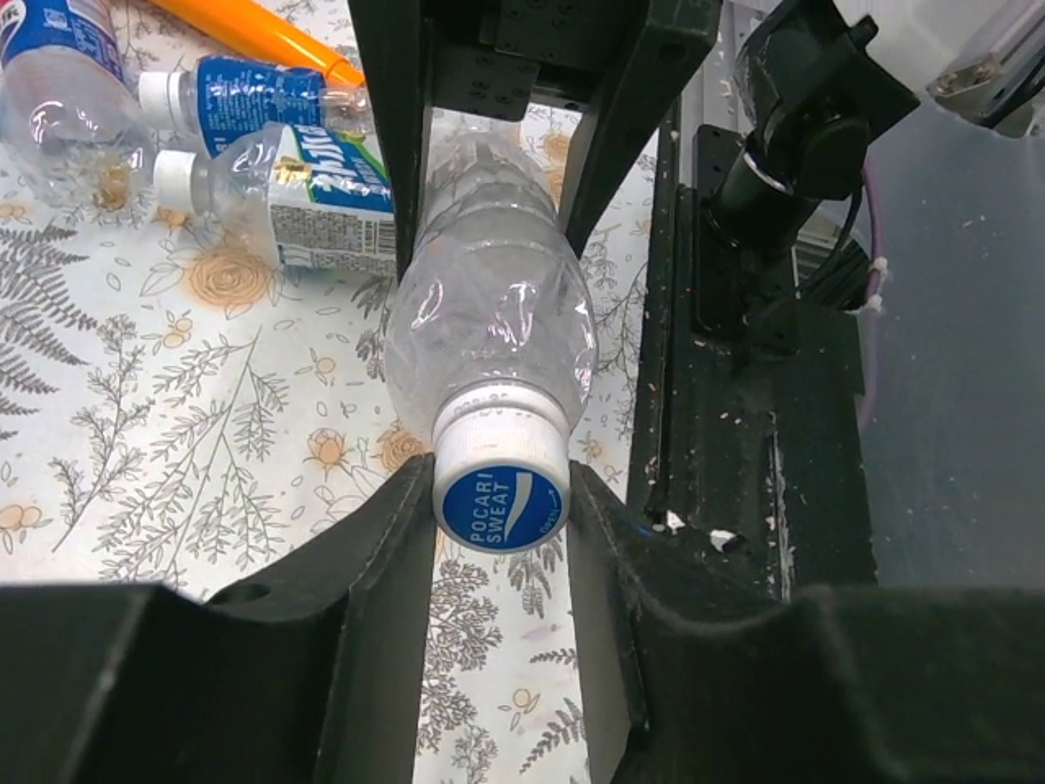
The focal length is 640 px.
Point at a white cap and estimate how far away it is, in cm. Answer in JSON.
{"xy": [502, 433], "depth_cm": 13.2}
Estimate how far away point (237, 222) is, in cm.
33.0
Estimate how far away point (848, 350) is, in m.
0.413
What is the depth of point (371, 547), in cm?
9.2
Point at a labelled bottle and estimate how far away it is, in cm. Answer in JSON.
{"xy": [299, 191], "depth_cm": 30.9}
